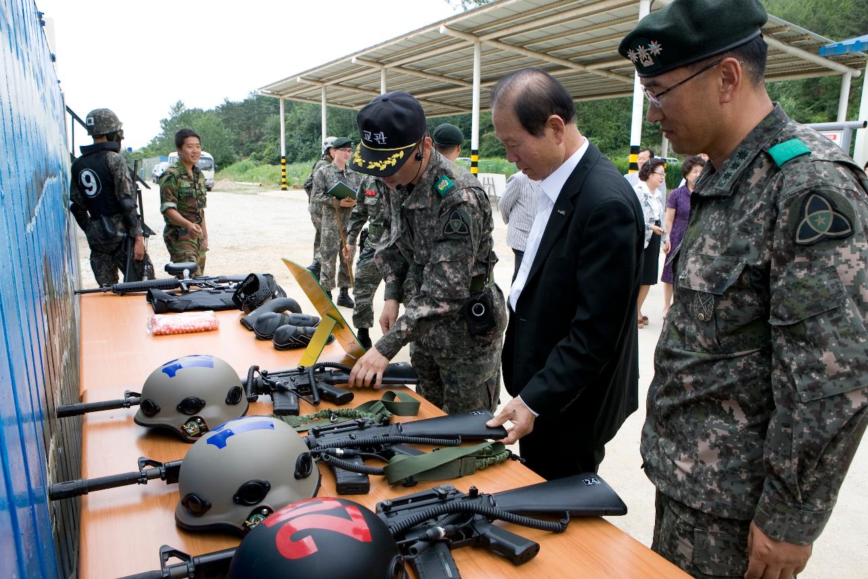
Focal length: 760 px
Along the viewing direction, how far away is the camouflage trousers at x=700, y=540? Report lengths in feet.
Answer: 4.5
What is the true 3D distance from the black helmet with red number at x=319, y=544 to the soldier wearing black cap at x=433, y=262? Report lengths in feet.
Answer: 3.4
